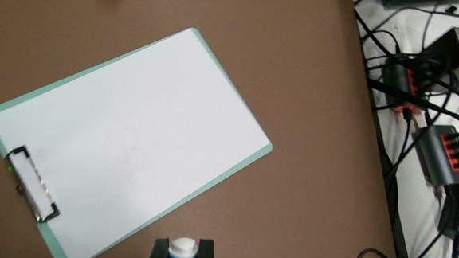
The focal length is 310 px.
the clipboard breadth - 12.1 inches
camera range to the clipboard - 15.4 inches
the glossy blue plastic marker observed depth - 5.8 inches
